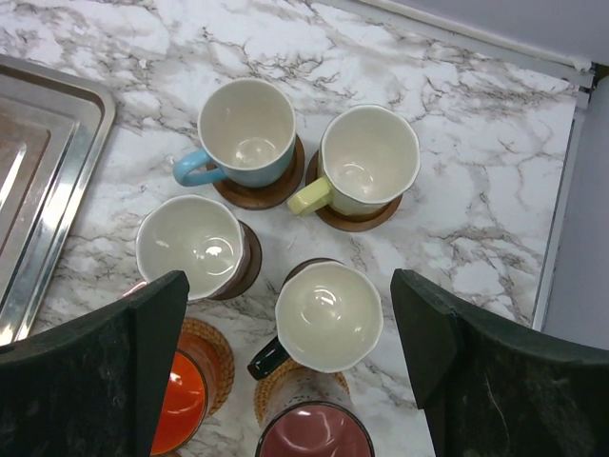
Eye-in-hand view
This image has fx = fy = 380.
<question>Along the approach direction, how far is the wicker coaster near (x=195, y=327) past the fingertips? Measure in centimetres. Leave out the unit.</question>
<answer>9.1</answer>
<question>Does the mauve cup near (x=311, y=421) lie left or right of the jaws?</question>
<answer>right</answer>
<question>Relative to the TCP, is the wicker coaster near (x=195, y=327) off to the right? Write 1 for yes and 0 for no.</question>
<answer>0</answer>
